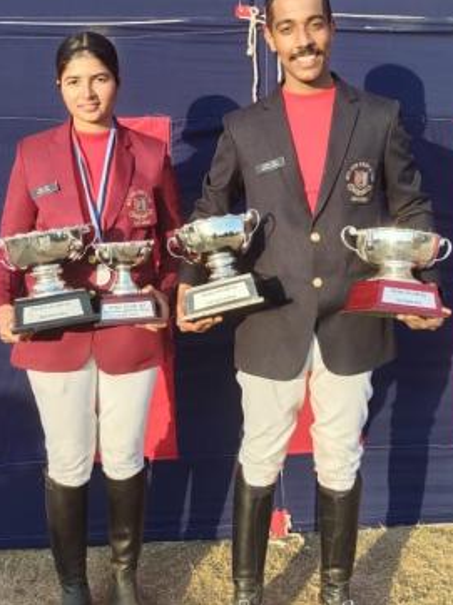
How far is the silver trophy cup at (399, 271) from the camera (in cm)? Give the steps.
Endpoints: (342, 242), (451, 242)
Real size ≈ 27.4 cm
Size in pixels = 451 - 342 = 109 px
Focal length ≈ 840 px
Depth = focal length × real size / size in pixels = 840 × 27.4 / 109 = 211.2 cm
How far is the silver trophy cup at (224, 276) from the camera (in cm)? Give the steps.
Endpoints: (210, 216), (227, 313)
Real size ≈ 25.2 cm
Size in pixels = √((227 - 210)² + (313 - 216)²) = 98 px
Depth = focal length × real size / size in pixels = 840 × 25.2 / 98 = 216.0 cm
